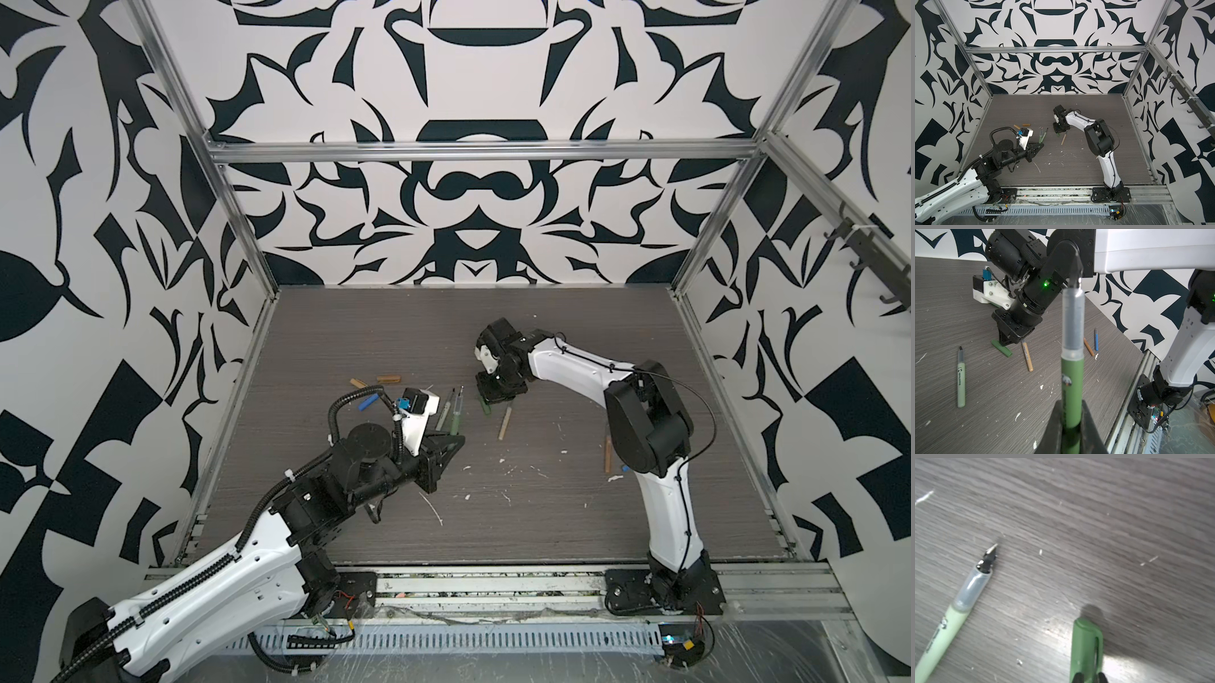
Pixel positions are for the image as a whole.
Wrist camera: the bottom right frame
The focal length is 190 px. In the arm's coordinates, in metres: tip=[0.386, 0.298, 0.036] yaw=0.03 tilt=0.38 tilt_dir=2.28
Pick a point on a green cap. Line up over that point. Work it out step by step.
Green cap: pixel (1086, 646)
Where the gripper would land: (1093, 666)
Gap right in the image: about -0.003 m
Gap up in the image: about 0.014 m
Image right, in the arm's axes = (cos(yaw), sin(yaw)) = (cos(0.03), sin(0.03)) = (1.000, 0.030)
Image up, in the arm's axes = (-sin(yaw), cos(yaw)) = (-0.030, 1.000)
Move = gap right * image right + gap up * image up = -0.003 * (1.000, 0.030) + 0.014 * (-0.030, 1.000) = (-0.003, 0.014) m
Goal = tip + move = (0.386, 0.298) + (-0.003, 0.014) = (0.383, 0.312) m
Distance to move = sqrt((-0.003)^2 + 0.014^2) = 0.014 m
Lined up before the move (within 0.02 m)? 0.014 < 0.02, so yes
